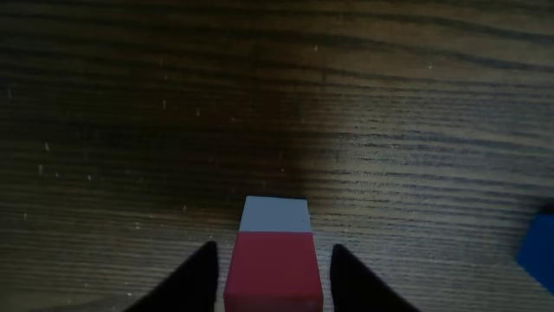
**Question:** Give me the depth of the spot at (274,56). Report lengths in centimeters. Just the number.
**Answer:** 10.1

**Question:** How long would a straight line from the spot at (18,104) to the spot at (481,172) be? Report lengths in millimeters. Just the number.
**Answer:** 187

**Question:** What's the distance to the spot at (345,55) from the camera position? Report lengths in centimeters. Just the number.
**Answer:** 10.0

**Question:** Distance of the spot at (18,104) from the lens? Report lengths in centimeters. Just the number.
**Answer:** 10.9

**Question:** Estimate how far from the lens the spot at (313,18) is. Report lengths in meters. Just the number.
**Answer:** 0.096

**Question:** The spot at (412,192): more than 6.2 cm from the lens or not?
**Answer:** Yes

